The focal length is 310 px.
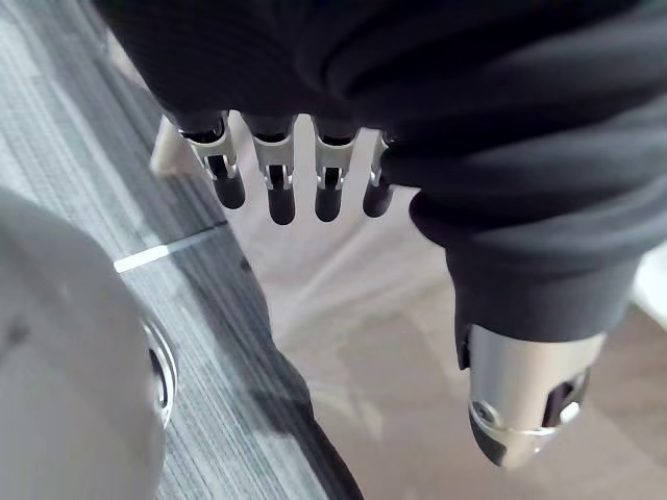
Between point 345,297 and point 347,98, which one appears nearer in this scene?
point 347,98

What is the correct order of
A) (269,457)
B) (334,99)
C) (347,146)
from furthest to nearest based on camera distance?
(269,457) > (347,146) > (334,99)

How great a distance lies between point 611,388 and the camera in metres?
0.19

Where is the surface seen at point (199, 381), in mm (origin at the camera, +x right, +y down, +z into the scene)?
(-243, 208, 541)

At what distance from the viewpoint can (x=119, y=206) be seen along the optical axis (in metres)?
0.59

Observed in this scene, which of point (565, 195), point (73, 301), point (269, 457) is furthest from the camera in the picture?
point (269, 457)

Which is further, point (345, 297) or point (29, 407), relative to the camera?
point (345, 297)

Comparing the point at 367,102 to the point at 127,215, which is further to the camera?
the point at 127,215

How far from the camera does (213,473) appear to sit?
1.657 feet

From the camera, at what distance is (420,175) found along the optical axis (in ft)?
0.21

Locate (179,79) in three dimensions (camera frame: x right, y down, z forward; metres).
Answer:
(-0.040, -0.044, 0.078)

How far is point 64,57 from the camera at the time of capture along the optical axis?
0.63m

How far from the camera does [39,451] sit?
0.17 metres

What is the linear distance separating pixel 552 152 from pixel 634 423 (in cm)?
23.7

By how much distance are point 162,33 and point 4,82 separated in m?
0.83

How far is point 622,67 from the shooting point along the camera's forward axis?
39 mm

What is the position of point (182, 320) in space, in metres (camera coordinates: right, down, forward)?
(-0.283, 0.107, 0.564)

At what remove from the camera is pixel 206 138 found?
0.393 feet

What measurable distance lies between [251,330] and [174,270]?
18.1 cm

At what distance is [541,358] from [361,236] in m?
0.24

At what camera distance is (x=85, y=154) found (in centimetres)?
59.2

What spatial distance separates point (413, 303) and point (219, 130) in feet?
0.70

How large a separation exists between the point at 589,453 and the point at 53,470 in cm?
33.2
